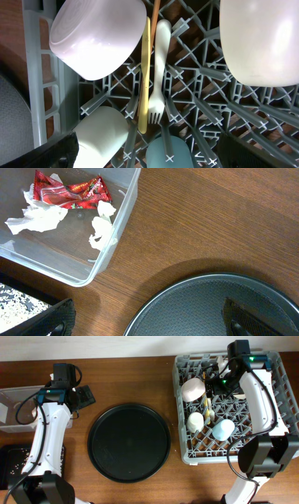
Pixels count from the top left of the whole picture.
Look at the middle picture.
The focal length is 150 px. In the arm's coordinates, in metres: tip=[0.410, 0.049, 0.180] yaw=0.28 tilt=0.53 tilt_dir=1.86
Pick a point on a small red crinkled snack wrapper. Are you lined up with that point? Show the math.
Small red crinkled snack wrapper: at (70, 191)
Where the gripper would land: (149, 277)
Error right in the image ≈ -0.140 m
Error up in the image ≈ 0.151 m
Image right, in the arm's axes = (cos(yaw), sin(yaw)) = (cos(0.28), sin(0.28)) = (0.961, 0.276)
Image up, in the arm's axes = (-sin(yaw), cos(yaw)) = (-0.276, 0.961)
Move = error right × image right + error up × image up = -0.140 × (0.961, 0.276) + 0.151 × (-0.276, 0.961) = (-0.176, 0.106) m
Goal = tip + move = (0.410, 0.049) + (-0.176, 0.106) = (0.234, 0.155) m
Distance to move = √((-0.176)² + 0.106²) = 0.205 m
Lined up (within 0.02 m)? 0.205 ≥ 0.02, so no
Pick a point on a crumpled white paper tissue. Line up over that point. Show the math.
Crumpled white paper tissue: at (37, 216)
Where the gripper would land: (149, 277)
Error right in the image ≈ -0.190 m
Error up in the image ≈ 0.105 m
Image right, in the arm's axes = (cos(yaw), sin(yaw)) = (cos(0.28), sin(0.28)) = (0.961, 0.276)
Image up, in the arm's axes = (-sin(yaw), cos(yaw)) = (-0.276, 0.961)
Move = error right × image right + error up × image up = -0.190 × (0.961, 0.276) + 0.105 × (-0.276, 0.961) = (-0.212, 0.048) m
Goal = tip + move = (0.410, 0.049) + (-0.212, 0.048) = (0.198, 0.097) m
Distance to move = √((-0.212)² + 0.048²) = 0.217 m
Lined up before moving (within 0.02 m)? 0.217 ≥ 0.02, so no
